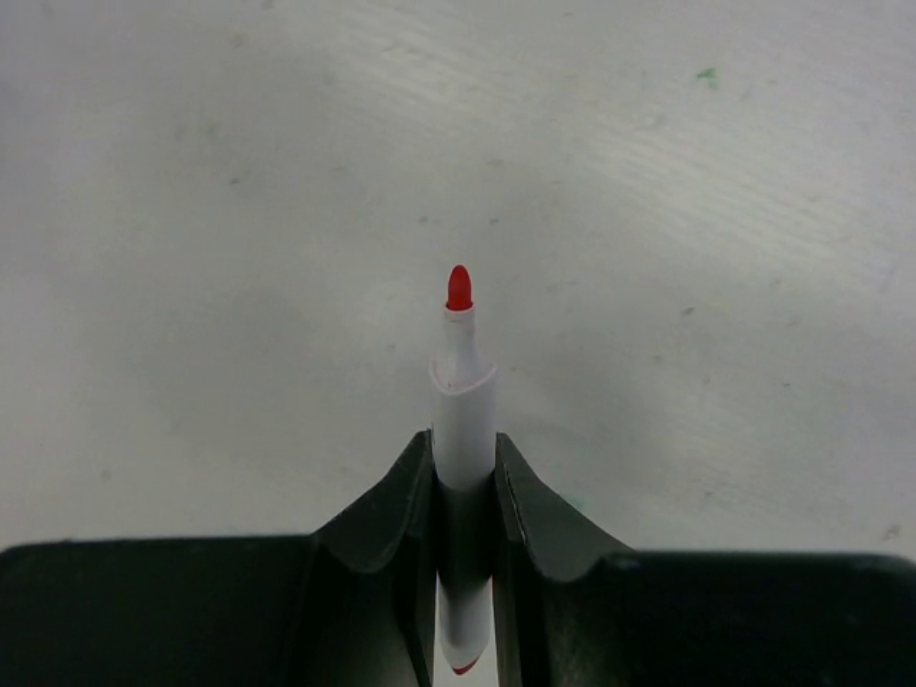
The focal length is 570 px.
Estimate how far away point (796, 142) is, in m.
0.16
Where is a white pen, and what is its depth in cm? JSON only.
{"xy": [468, 600], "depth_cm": 12.6}
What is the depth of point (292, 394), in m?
0.21
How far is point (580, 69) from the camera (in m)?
0.17
